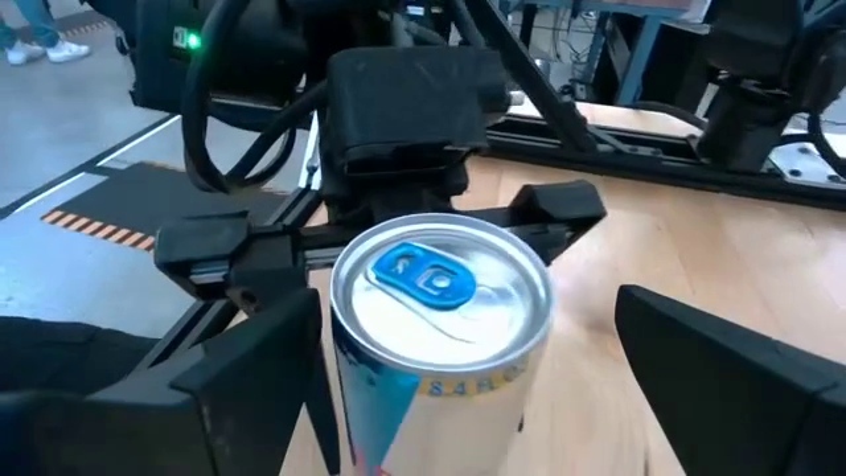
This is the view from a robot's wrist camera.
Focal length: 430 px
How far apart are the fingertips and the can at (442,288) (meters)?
Something like 0.009 meters.
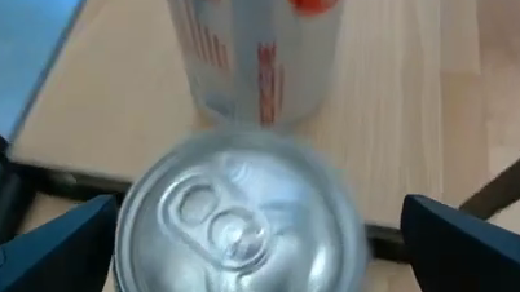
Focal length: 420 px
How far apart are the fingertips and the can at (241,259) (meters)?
Something like 0.022 meters.
